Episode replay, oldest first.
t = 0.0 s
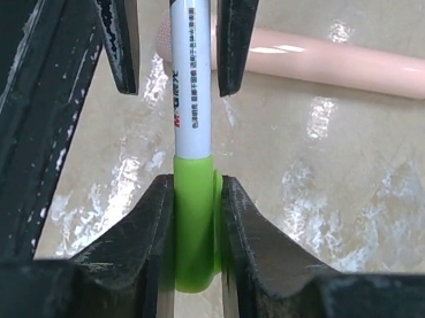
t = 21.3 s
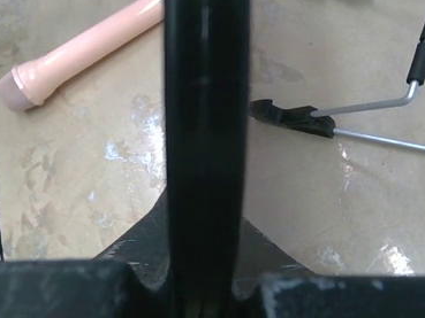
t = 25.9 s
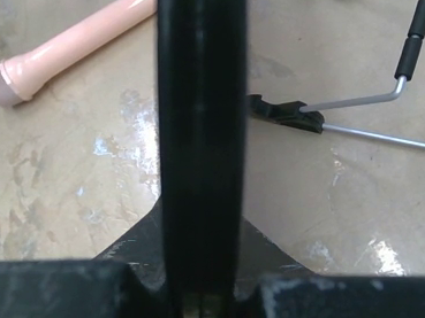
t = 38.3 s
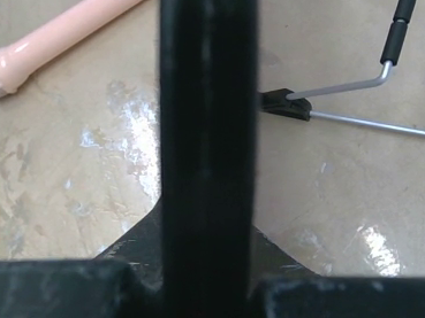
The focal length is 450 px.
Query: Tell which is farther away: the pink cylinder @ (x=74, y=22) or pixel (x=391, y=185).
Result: pink cylinder @ (x=74, y=22)
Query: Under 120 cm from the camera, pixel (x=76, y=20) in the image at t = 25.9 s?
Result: yes
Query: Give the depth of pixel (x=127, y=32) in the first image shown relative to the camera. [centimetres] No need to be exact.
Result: 12
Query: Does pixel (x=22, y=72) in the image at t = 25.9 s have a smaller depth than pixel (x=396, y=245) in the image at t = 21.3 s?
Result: no
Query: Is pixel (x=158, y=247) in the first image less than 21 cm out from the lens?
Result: yes
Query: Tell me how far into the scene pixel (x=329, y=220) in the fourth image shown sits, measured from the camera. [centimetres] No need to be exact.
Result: 35
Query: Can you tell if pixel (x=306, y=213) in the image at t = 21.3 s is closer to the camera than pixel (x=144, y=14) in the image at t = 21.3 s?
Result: yes
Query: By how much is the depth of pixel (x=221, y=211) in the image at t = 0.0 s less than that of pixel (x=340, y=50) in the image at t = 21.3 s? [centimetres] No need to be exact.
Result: 28
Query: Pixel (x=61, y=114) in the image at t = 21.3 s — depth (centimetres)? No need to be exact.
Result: 49
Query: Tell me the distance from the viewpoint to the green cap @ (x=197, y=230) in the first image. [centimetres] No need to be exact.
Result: 13
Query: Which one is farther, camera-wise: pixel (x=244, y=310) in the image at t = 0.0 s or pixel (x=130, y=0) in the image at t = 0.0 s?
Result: pixel (x=130, y=0) in the image at t = 0.0 s
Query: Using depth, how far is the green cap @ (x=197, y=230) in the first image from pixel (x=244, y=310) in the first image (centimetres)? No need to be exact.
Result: 6
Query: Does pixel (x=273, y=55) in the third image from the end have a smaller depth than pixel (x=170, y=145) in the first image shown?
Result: no
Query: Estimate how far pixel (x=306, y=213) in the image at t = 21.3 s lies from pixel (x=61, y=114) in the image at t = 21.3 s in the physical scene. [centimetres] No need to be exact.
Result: 28
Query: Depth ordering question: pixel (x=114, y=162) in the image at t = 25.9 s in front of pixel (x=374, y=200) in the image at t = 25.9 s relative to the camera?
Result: no
